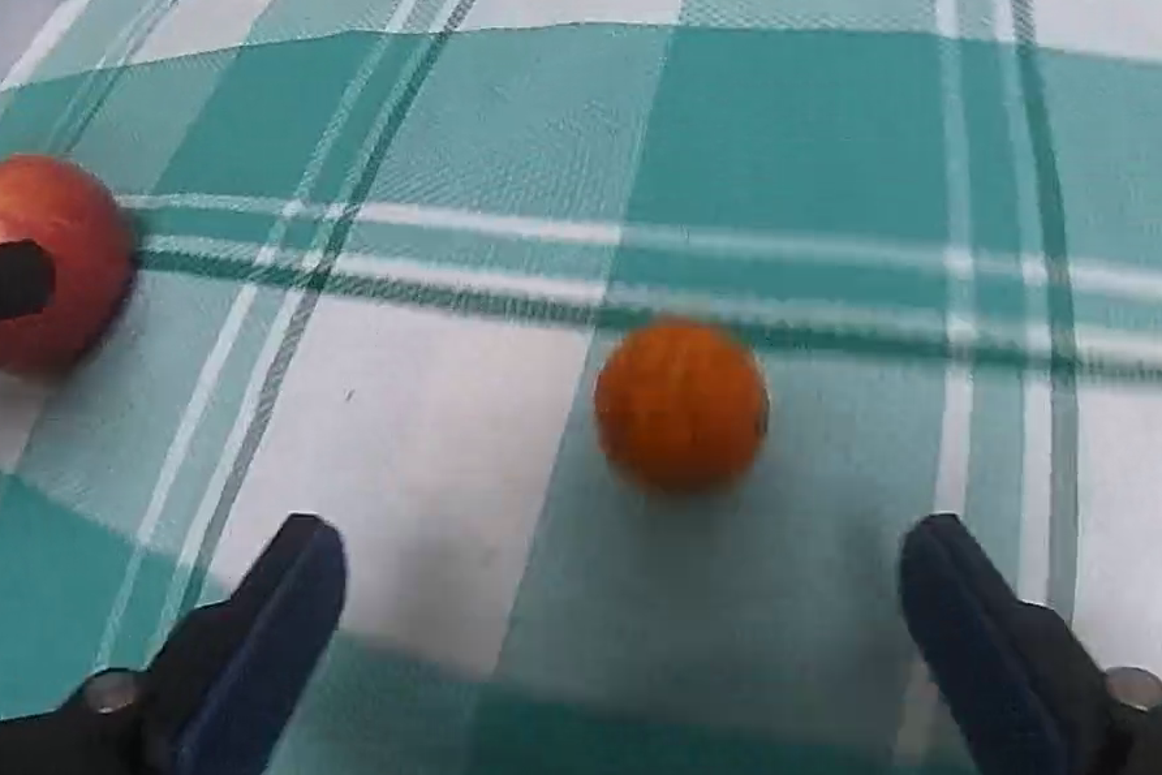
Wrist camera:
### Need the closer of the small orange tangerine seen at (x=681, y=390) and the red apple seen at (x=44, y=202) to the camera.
The small orange tangerine

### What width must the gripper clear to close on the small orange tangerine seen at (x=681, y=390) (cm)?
3.1 cm

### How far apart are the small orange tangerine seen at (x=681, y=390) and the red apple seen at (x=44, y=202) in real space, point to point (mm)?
183 mm

